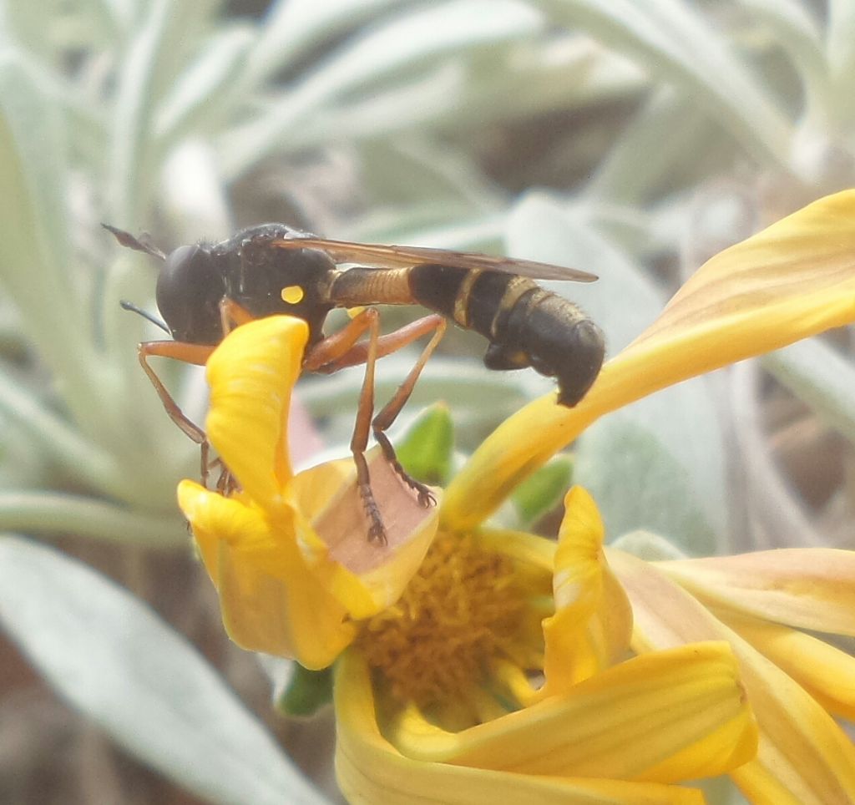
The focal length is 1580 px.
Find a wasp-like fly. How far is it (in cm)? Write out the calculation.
Location: (365, 285)
Edges: (126, 306), (601, 336)
Span in the image = sqrt((601 - 126)^2 + (336 - 306)^2) = 476 px
Physical span ≈ 1.8 cm
Distance from the camera = focal length * physical span / span in the image = 1580 * 1.8 / 476 = 6.0 cm
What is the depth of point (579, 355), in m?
0.051
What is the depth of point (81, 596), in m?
0.068
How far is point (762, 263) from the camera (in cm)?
4.9
